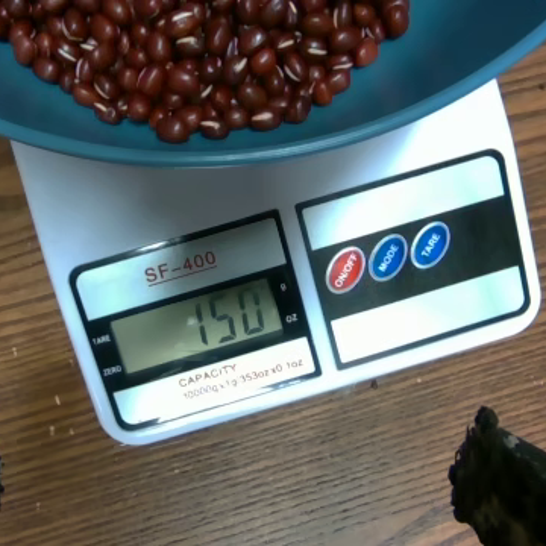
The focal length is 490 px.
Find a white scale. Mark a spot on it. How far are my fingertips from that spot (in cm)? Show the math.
Where the fingertips would meet: pixel (232, 448), depth ≈ 9.5 cm
White scale: pixel (263, 282), depth ≈ 15.7 cm
Forward = object depth − fingertip depth = 15.7 − 9.5 = 6.2 cm
Right of the fingertips ≈ 0.9 cm
Down from the fingertips ≈ -3.1 cm
Distance = √(forward² + right² + down²) = √(6.2² + 0.9² + (-3.1)²) = 7.0 cm
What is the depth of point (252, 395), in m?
0.16
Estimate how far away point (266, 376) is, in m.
0.16
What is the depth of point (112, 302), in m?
0.15
